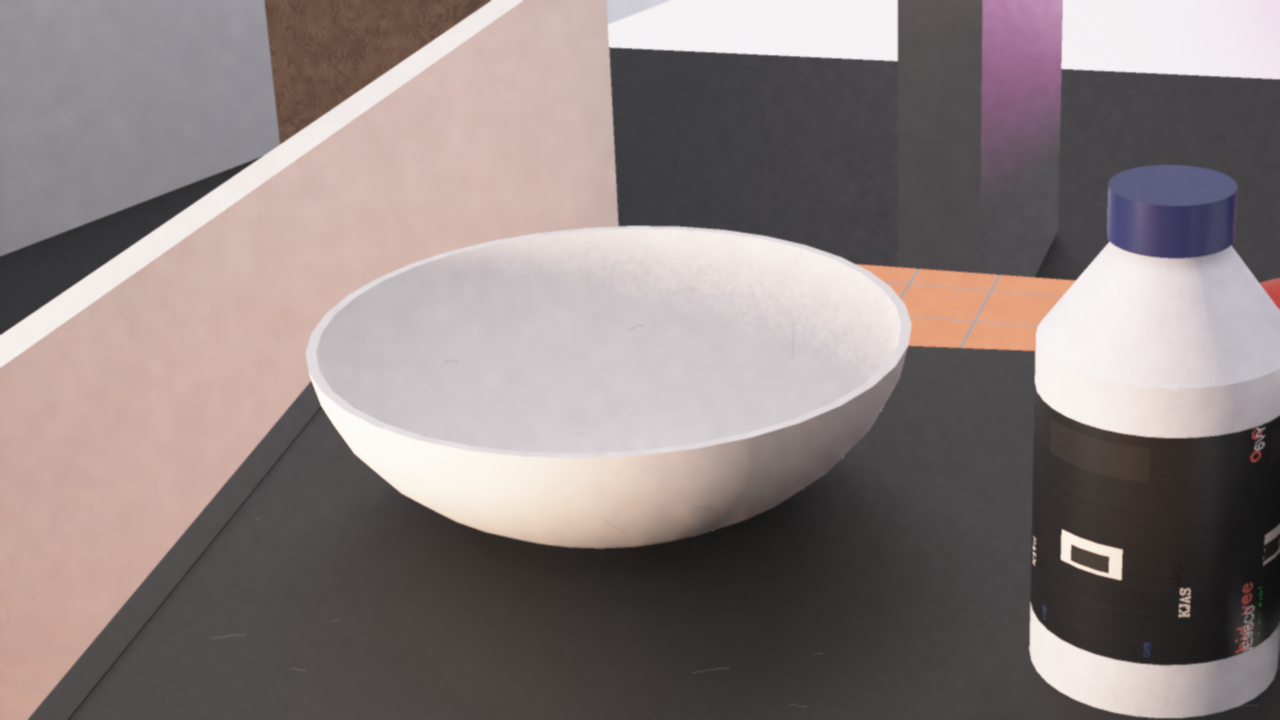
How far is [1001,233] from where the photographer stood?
3655 millimetres

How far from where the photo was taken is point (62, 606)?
1076mm

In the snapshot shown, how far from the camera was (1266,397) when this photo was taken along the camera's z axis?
22.34 inches

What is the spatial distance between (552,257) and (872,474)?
134 millimetres

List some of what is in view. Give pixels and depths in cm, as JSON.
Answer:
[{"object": "bottle", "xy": [1159, 461], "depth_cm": 56.8}]

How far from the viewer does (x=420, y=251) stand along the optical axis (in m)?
1.419

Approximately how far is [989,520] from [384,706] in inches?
7.46

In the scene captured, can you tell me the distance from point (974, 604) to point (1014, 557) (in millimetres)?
30

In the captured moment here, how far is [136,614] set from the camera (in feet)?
2.187

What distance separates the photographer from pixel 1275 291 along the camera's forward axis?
696 millimetres

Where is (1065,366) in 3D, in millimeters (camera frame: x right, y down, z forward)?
(101, 2, 574)

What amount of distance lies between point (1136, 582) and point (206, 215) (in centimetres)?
69.7

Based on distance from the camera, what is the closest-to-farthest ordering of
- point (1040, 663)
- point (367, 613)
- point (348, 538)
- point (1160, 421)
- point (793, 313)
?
point (1160, 421) < point (1040, 663) < point (367, 613) < point (348, 538) < point (793, 313)

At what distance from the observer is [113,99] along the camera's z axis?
14.629ft

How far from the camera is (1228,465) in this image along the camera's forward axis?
0.569 meters

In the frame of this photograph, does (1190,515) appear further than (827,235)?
No

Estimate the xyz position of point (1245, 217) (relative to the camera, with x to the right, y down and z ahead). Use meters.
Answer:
(1.059, -0.249, 4.217)

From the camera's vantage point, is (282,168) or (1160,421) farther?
(282,168)
